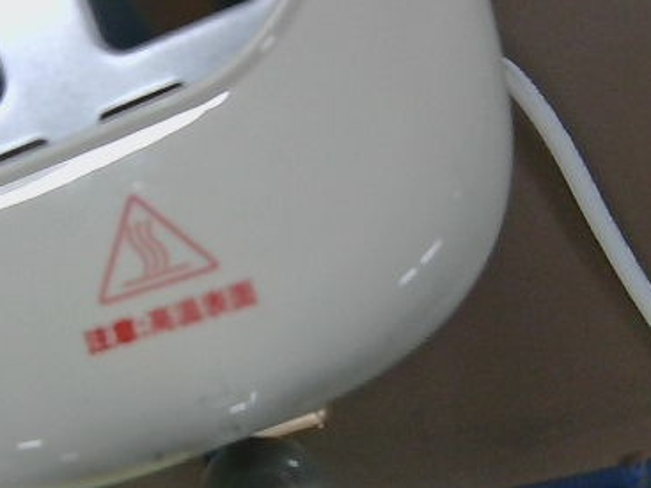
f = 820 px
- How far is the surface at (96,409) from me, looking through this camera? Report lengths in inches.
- 5 inches.
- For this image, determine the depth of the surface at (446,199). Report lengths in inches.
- 5 inches.
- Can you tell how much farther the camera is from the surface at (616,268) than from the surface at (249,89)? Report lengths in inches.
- 6 inches.
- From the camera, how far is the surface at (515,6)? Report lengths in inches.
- 11 inches.
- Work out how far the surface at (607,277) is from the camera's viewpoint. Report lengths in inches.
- 11 inches.
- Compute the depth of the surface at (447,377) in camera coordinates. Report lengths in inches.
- 11 inches.
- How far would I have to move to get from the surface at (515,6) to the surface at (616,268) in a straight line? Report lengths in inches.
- 4 inches.
